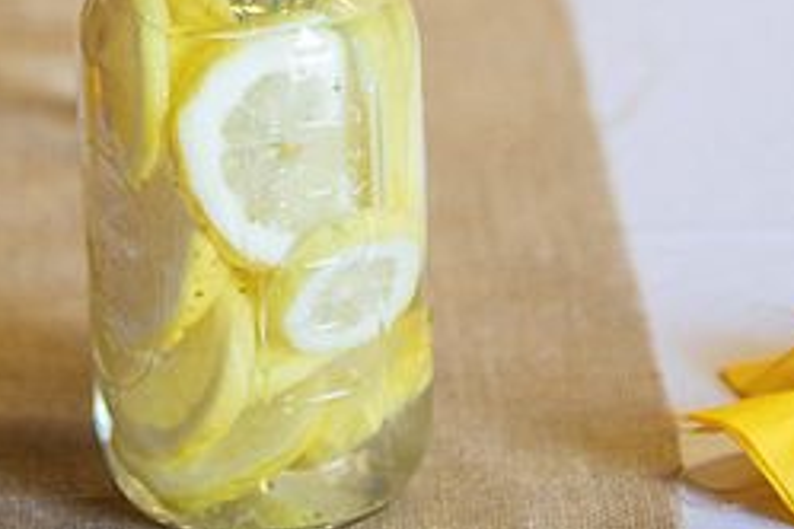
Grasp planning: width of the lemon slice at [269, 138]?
About 59 mm

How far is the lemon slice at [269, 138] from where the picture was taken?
About 1025 mm

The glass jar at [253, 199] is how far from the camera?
About 1028 mm

